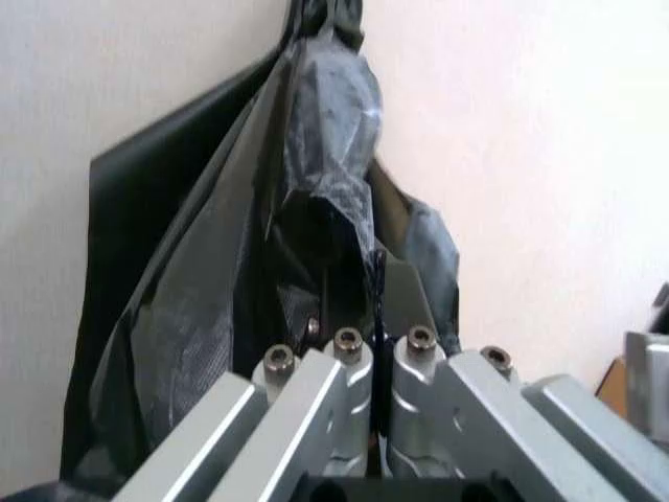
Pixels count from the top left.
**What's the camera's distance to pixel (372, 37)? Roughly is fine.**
around 0.30 m

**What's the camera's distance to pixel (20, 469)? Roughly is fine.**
around 0.28 m

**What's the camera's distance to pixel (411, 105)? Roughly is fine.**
around 0.34 m

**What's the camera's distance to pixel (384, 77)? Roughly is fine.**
around 0.31 m

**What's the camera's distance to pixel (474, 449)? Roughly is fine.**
around 0.07 m

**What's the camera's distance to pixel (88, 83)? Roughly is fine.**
around 0.21 m

